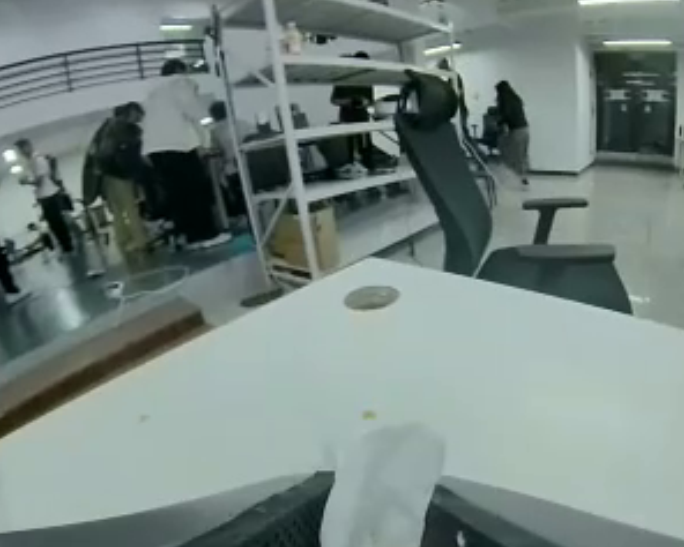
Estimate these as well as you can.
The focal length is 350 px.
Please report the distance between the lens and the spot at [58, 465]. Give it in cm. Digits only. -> 19.0
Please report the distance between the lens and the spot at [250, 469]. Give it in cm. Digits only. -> 17.6
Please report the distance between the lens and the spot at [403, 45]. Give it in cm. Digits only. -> 313.1
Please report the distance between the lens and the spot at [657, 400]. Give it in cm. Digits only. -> 15.5
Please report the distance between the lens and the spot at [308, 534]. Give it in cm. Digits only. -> 8.5
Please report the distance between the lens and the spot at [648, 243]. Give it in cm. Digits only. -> 227.4
